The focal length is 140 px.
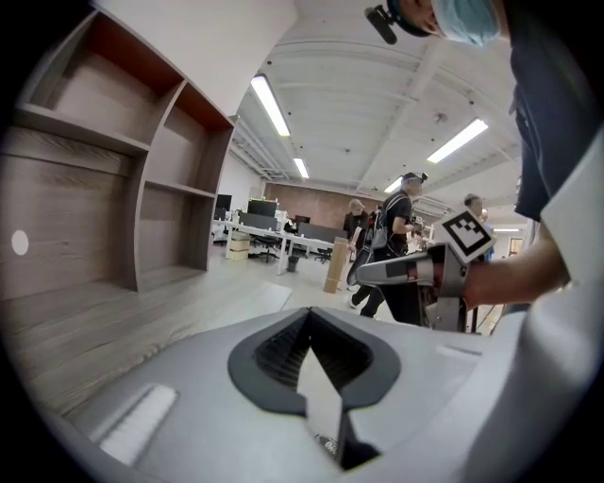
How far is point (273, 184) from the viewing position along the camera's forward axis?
502.6 centimetres

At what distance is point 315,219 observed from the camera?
16.060ft

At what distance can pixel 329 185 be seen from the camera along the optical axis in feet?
15.54

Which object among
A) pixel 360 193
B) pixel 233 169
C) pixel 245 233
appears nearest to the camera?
pixel 245 233

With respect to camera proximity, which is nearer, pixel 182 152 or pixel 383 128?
pixel 182 152

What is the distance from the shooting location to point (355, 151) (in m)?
2.93

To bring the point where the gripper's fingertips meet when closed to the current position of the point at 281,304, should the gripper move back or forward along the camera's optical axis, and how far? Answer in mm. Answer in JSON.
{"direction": "forward", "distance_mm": 270}

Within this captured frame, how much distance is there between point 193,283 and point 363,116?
9.763ft

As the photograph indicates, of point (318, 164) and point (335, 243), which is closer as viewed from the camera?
point (335, 243)

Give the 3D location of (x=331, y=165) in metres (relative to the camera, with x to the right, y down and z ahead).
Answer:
(0.836, -2.224, 3.884)

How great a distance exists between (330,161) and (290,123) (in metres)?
1.68

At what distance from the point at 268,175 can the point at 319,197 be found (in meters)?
2.00

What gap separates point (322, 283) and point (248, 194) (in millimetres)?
4049

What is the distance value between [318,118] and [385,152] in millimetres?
1638

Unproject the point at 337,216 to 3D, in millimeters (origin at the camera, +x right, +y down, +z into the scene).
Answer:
(1175, -826, 4807)

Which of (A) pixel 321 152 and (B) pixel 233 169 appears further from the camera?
(B) pixel 233 169

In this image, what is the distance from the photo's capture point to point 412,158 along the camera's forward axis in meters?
2.42

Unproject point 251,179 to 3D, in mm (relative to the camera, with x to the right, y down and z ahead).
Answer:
(-1883, -2194, 4726)

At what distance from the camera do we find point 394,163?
2.89m

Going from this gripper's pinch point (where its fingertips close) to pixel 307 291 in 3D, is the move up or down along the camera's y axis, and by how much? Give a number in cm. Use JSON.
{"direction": "down", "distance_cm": 74.2}

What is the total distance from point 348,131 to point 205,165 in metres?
2.92

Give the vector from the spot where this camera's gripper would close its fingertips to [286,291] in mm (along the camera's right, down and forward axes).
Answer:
(-67, 123, 361)

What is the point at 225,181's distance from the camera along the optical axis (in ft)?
12.04

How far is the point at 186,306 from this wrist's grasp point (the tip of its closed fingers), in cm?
32.9

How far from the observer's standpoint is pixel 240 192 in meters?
4.40

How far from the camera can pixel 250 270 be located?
2511 mm

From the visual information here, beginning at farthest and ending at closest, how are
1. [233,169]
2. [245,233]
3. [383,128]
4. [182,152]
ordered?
1. [233,169]
2. [245,233]
3. [383,128]
4. [182,152]
